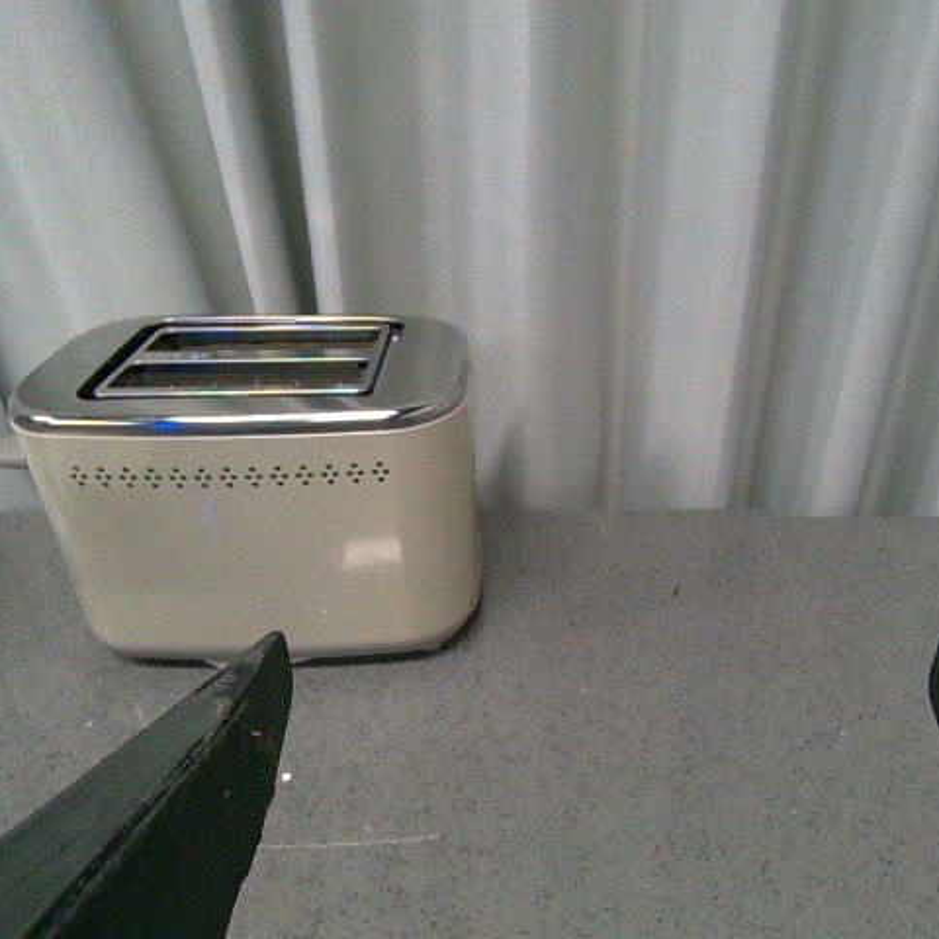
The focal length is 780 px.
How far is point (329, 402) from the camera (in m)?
0.413
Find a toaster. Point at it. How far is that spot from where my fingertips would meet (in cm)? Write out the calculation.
Where the fingertips would meet: at (592, 654), depth ≈ 10.0 cm
Toaster: at (249, 478), depth ≈ 41.4 cm
Ahead = object depth − fingertip depth = 41.4 − 10.0 = 31.4 cm
Right of the fingertips ≈ -15.8 cm
Down from the fingertips ≈ -2.3 cm
Total distance = √(ahead² + right² + down²) = √(31.4² + (-15.8)² + (-2.3)²) = 35.2 cm
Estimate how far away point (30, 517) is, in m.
0.649
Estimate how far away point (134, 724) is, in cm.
46.0
